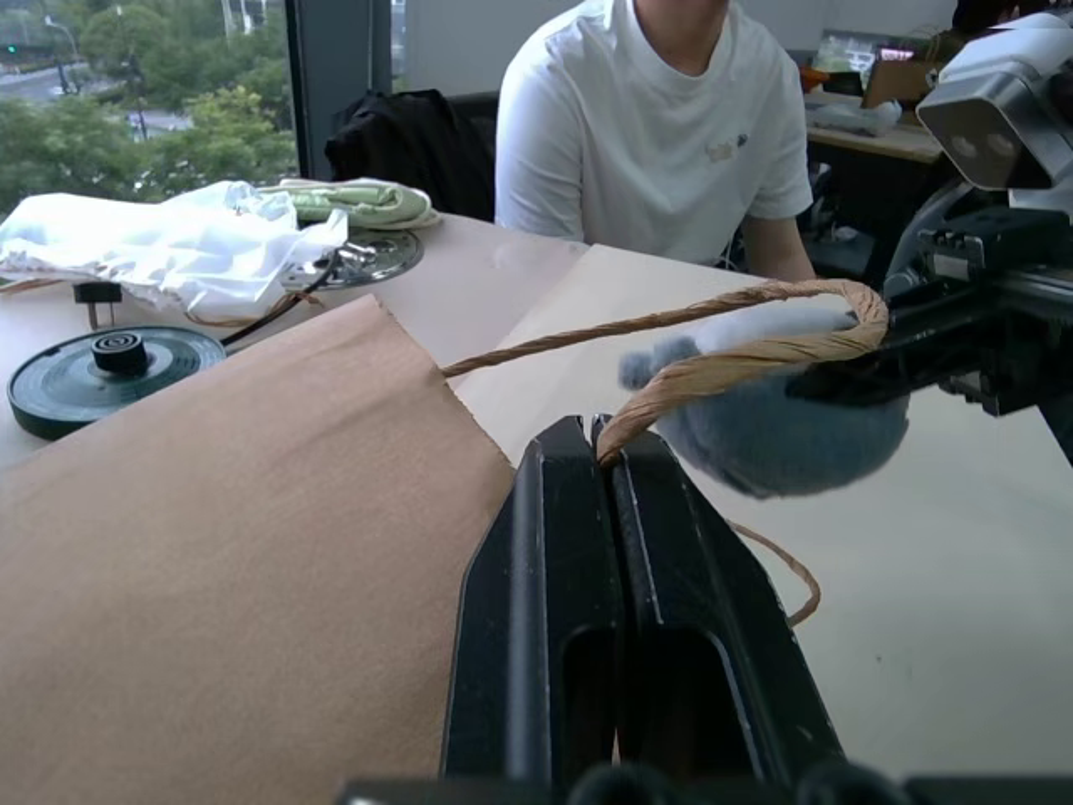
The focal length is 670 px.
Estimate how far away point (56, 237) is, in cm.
54.2
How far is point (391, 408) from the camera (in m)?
0.13
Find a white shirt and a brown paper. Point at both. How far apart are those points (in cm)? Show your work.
White shirt: at (624, 151), depth ≈ 82.9 cm
Brown paper: at (232, 560), depth ≈ 10.9 cm
Difference in the image plane ≈ 39.1 cm
Depth difference = 82.9 - 10.9 = 72.0 cm
Distance = √(difference in the image plane² + depth difference²) = √(39.1² + 72.0²) = 81.9 cm
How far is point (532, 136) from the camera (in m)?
0.81
